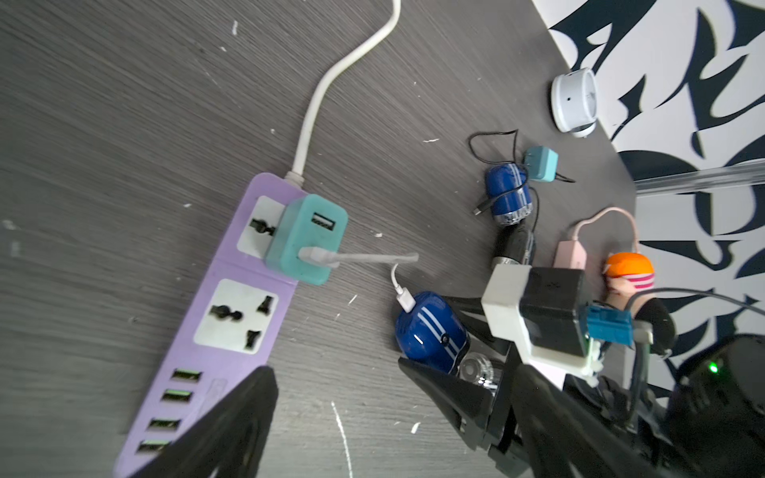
Q: The gripper must shift which way to line up with the teal adapter at 314,221, left or right? Tell me briefly.
A: Left for the teal adapter at 314,221.
Q: The gripper must shift which way to line up with the purple power strip at 237,281, left or right? Tell me briefly.
A: Left for the purple power strip at 237,281.
Q: How far back from the lens is the teal adapter at 314,221? Round it. Tell me briefly.
A: Roughly 0.13 m from the viewpoint.
Q: Tell me how much farther the gripper must advance to line up with the purple power strip at 237,281. Round it. Tell me briefly.
A: 0.06 m along the approach axis.
